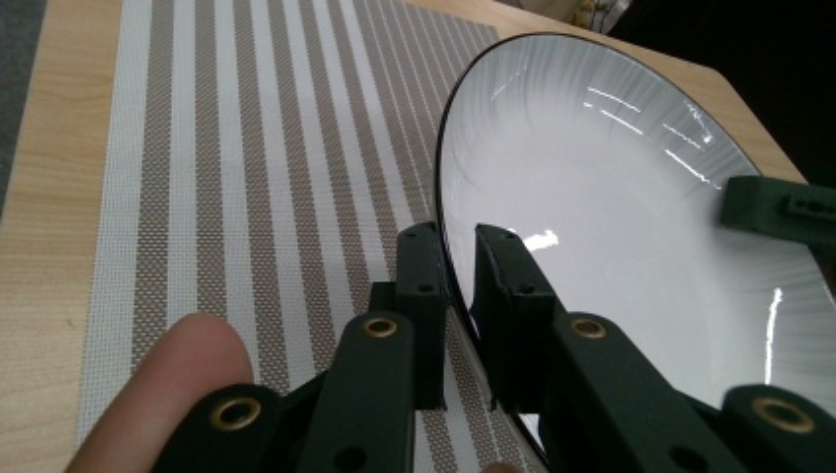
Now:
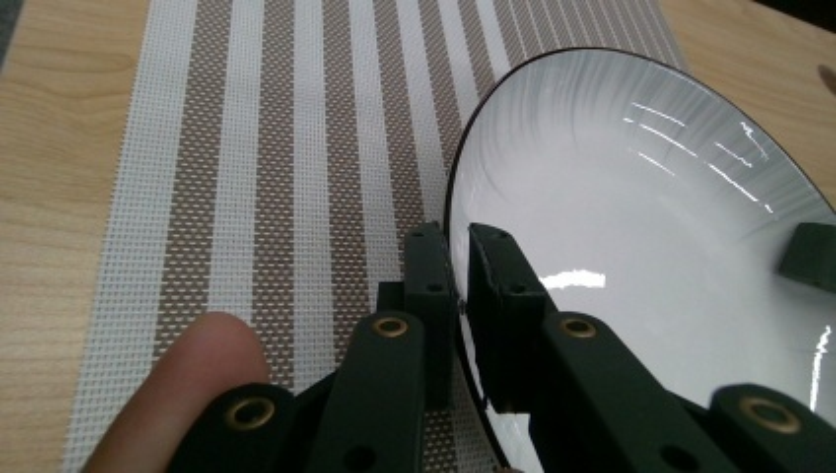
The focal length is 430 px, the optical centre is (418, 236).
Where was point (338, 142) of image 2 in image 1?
[249, 125]
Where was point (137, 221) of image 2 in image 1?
[122, 168]
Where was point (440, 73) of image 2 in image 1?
[321, 82]
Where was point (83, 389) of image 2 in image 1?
[99, 252]
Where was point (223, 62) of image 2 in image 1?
[169, 78]
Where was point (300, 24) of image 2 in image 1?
[220, 54]
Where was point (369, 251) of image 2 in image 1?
[271, 186]
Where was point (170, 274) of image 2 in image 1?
[145, 196]
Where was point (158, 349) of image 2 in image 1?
[141, 234]
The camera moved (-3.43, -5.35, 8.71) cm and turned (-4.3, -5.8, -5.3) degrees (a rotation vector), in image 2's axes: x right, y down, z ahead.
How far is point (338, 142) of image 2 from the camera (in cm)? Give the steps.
In image 1: (249, 125)
Lens distortion: small
With the camera's turn undone = (249, 125) rotated by (4.3, 5.8, 5.3) degrees = (306, 81)
Shift in y = 81 − 142 = -61 px
Pixels from centre = 81 − 236 = -155 px
Depth = (focal length × move down − pixels from centre × move ahead) ÷ shift = (430 × (-5.35) − (-155) × 8.71) ÷ (-61) = (-2300.5 − (-1350.05)) ÷ (-61) = -950.45 ÷ (-61) = 15.6 cm
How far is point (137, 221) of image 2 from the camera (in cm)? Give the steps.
In image 1: (122, 168)
Lens distortion: small
With the camera's turn undone = (122, 168) rotated by (4.3, 5.8, 5.3) degrees = (186, 116)
Shift in y = 116 − 221 = -105 px
Pixels from centre = 116 − 236 = -120 px
Depth = (focal length × move down − pixels from centre × move ahead) ÷ shift = (430 × (-5.35) − (-120) × 8.71) ÷ (-105) = (-2300.5 − (-1045.2)) ÷ (-105) = -1255.3 ÷ (-105) = 12.0 cm
